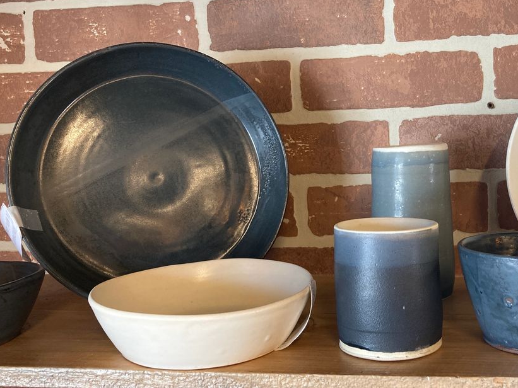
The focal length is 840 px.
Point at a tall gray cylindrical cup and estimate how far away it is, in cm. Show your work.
Location: (417, 193)
Edge pixels: (394, 147), (452, 292)
Apparent size = sqrt((452 - 394)^2 + (292 - 147)^2) = 156 px
Physical size: about 14.5 cm
Depth = focal length * physical size / apparent size = 840 * 14.5 / 156 = 78.1 cm
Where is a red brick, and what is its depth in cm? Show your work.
Location: (390, 81)
Edge pixels: (300, 85), (481, 76)
Apparent size = sqrt((481 - 300)^2 + (85 - 76)^2) = 181 px
Physical size: about 19.2 cm
Depth = focal length * physical size / apparent size = 840 * 19.2 / 181 = 89.1 cm
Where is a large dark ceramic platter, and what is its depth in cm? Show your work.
Location: (145, 164)
Edge pixels: (7, 176), (284, 155)
Apparent size = sqrt((284 - 7)^2 + (176 - 155)^2) = 278 px
Physical size: about 28.4 cm
Depth = focal length * physical size / apparent size = 840 * 28.4 / 278 = 85.8 cm
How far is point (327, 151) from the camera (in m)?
0.912
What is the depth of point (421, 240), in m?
0.662
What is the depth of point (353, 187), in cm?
91.3
